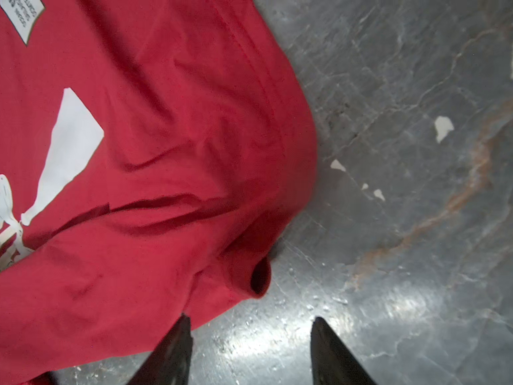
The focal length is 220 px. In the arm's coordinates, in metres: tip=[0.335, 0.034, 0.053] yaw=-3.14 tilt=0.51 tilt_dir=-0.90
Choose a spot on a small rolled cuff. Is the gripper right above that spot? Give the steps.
Small rolled cuff: pixel (259, 279)
Spot straight below the gripper: (269, 290)
Gap right in the picture ≈ -0.006 m
Gap up in the picture ≈ 0.005 m
Picture right, in the arm's axes = (cos(yaw), sin(yaw)) = (cos(-3.14), sin(-3.14)) = (-1.000, -0.002)
Picture up, in the arm's axes = (-sin(yaw), cos(yaw)) = (0.002, -1.000)
Move = gap right × picture right + gap up × picture up = -0.006 × (-1.000, -0.002) + 0.005 × (0.002, -1.000) = (0.006, -0.005) m
Target = tip + move = (0.335, 0.034) + (0.006, -0.005) = (0.341, 0.029) m
Length of the move = √(0.006² + (-0.005)²) = 0.008 m
Lined up (within 0.02 m)? 0.008 < 0.02, so yes
